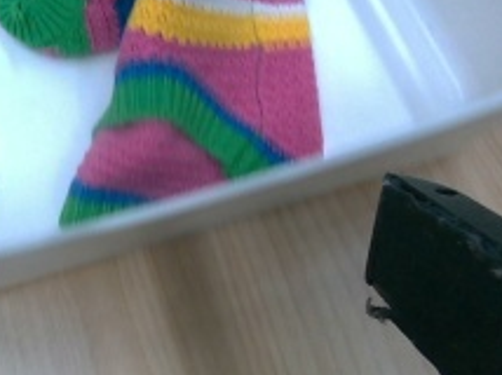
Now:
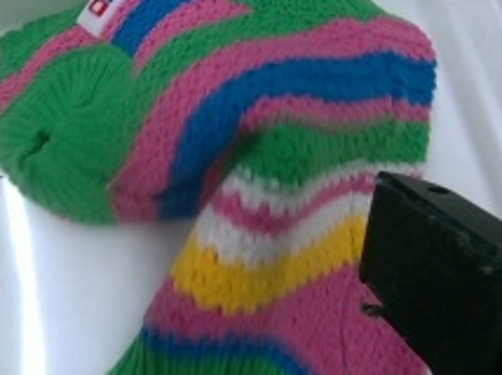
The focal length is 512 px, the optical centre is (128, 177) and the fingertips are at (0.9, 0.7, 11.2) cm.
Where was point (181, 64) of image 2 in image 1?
out of view
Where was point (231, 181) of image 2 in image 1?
out of view
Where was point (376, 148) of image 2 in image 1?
out of view
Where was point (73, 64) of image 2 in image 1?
out of view
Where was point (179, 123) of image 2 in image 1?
out of view
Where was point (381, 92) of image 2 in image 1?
out of view
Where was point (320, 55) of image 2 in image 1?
out of view
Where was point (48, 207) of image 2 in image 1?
[39, 42]
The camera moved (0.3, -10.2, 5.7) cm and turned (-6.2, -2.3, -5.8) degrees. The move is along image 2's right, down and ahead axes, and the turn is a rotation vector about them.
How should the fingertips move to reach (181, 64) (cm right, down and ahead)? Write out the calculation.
In image 1: out of view, so can't triangulate
Estimated depth ≈ 13.4 cm
Right of the camera = (x − centre x) × depth / focal length = (181 − 128) × 13.4 / 512 = 1.4 cm
Down from the camera = (y − centre y) × depth / focal length = (64 − 177) × 13.4 / 512 = -3.0 cm
Offset = (right, down, depth) − fingertips = (1.4, -3.0, 13.4) − (0.9, 0.7, 11.2) = (0.5, -3.7, 2.2) cm
Would the fingertips close on that exact spot? no
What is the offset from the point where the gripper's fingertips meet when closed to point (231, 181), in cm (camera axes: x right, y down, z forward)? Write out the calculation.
In image 1: out of view, so can't triangulate
Estimated depth ≈ 11.8 cm
Right of the camera = (x − centre x) × depth / focal length = (231 − 128) × 11.8 / 512 = 2.4 cm
Down from the camera = (y − centre y) × depth / focal length = (181 − 177) × 11.8 / 512 = 0.1 cm
Offset = (right, down, depth) − fingertips = (2.4, 0.1, 11.8) − (0.9, 0.7, 11.2) = (1.5, -0.6, 0.6) cm
Would the fingertips close on that exact spot? maybe
